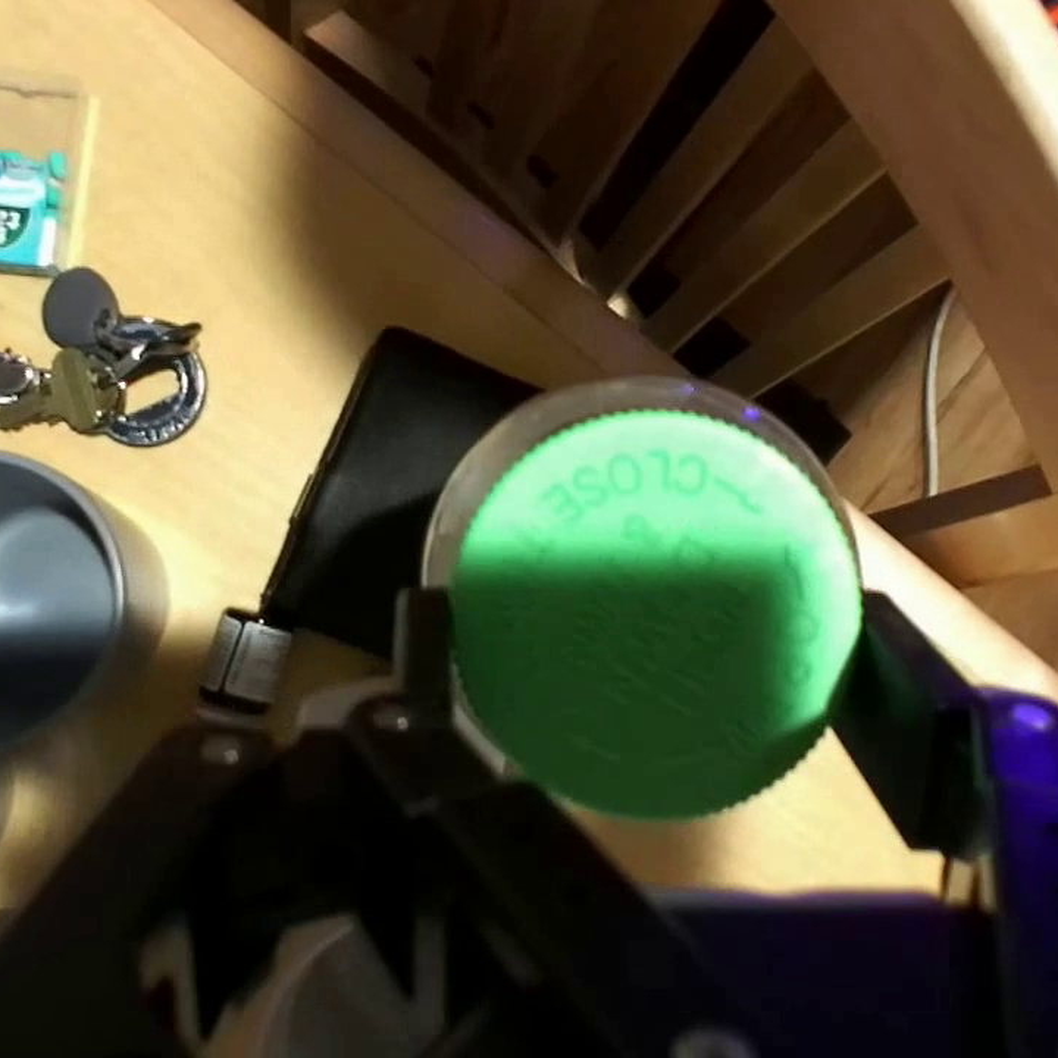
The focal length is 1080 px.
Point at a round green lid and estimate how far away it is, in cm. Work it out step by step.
Location: (657, 592)
Edges: (585, 805), (717, 421)
Size in pixels = √((717 - 585)² + (805 - 421)²) = 406 px
Actual size ≈ 6.0 cm
Distance = focal length · actual size / size in pixels = 1080 · 6.0 / 406 = 16.0 cm
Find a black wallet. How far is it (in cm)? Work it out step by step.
Location: (428, 398)
Edges: (329, 635), (460, 354)
Size in pixels = √((460 - 329)² + (635 - 354)²) = 310 px
Actual size ≈ 10.9 cm
Distance = focal length · actual size / size in pixels = 1080 · 10.9 / 310 = 38.0 cm
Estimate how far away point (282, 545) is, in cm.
39.0
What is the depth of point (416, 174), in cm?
41.2
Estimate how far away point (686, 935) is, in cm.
8.9
